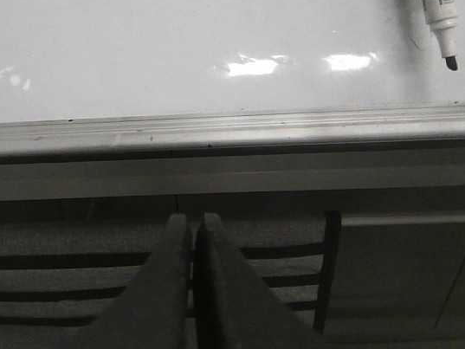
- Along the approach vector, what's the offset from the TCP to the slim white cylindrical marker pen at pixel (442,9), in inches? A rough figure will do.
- 5 inches.
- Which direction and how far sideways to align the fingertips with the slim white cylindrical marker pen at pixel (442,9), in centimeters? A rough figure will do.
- Right 13 centimeters.
